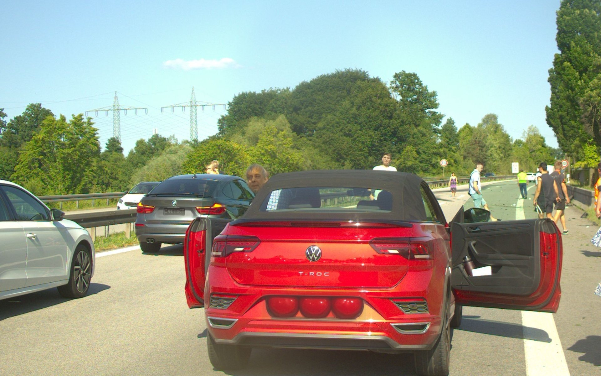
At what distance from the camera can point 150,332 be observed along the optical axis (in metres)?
10.2

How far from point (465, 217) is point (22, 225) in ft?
15.1

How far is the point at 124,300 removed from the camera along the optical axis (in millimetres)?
12697

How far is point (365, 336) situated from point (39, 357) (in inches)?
121

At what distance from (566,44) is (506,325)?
55438 millimetres

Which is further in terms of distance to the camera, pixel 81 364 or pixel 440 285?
pixel 81 364

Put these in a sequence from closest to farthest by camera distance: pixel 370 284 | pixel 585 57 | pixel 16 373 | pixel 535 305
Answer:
pixel 370 284 → pixel 16 373 → pixel 535 305 → pixel 585 57

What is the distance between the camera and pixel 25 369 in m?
8.28

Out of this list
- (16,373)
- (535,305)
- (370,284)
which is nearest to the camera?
(370,284)

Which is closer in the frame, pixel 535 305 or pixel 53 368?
pixel 53 368

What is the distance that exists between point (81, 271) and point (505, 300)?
545 cm

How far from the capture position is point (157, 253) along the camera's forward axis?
1963cm

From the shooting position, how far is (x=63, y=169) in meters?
76.3

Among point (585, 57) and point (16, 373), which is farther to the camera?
point (585, 57)

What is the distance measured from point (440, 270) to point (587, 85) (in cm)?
5709

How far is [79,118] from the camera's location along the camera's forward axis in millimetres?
77835

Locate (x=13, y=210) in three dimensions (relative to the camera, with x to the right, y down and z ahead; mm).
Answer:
(-2931, 267, 11048)

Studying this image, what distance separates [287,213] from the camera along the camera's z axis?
7.89 metres

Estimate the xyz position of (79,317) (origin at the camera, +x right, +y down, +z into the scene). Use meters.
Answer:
(-2.32, 1.40, 11.35)

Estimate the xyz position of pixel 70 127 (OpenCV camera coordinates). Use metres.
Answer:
(-16.03, -3.91, 75.32)

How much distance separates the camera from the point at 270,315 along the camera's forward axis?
735 centimetres

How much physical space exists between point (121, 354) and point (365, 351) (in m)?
2.53

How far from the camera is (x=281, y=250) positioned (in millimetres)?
7406
